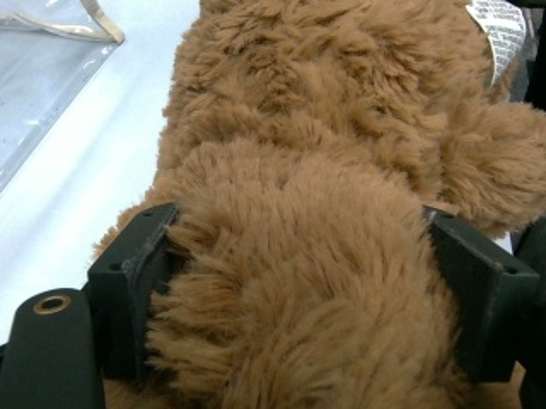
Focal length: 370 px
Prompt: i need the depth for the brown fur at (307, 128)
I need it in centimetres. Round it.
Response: 11 centimetres, roughly.

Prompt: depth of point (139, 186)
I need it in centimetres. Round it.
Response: Point (139, 186) sits about 22 centimetres away.

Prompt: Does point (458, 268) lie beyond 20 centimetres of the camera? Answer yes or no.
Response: No.

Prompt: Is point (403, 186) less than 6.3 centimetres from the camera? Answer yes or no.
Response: No.

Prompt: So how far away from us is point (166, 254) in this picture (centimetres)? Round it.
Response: Close to 8 centimetres.

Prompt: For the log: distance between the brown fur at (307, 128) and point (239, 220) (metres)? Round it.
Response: About 0.04 metres apart.

